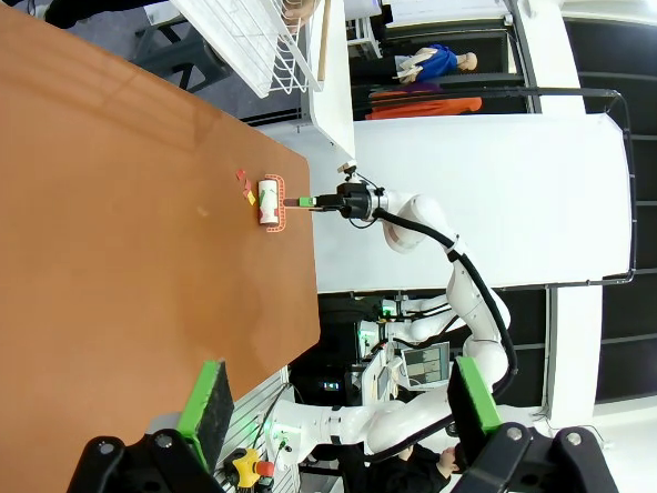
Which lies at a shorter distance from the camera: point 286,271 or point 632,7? point 286,271
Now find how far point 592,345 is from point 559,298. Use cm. 56 cm
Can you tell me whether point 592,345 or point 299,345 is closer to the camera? point 299,345
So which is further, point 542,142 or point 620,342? point 620,342
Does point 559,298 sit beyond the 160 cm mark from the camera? yes
